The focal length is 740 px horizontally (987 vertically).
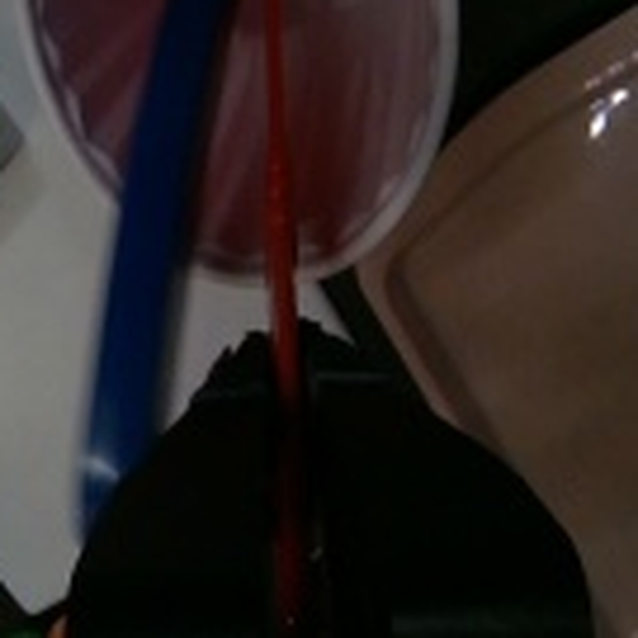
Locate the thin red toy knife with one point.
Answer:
[276, 111]

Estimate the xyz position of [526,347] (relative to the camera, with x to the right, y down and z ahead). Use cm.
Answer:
(8.3, 0.8, 31.0)

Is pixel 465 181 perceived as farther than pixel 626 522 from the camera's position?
No

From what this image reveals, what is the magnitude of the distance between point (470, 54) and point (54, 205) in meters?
0.192

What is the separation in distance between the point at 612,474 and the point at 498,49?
0.483 feet

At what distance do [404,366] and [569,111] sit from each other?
10.3cm

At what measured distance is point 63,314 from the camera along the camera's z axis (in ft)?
1.186

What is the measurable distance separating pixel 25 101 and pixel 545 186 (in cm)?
22.0

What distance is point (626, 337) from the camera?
0.980 ft

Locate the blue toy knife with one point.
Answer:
(148, 200)

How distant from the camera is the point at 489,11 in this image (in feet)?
0.856

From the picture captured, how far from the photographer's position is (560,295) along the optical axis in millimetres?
297

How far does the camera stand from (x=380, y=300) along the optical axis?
30.2 centimetres

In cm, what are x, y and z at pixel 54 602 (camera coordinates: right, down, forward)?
(-16.7, 13.4, 45.5)

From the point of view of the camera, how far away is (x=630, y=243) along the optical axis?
28.2 cm

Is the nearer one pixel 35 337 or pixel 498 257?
pixel 498 257

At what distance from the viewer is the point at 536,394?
0.318 m

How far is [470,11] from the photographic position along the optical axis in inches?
10.33
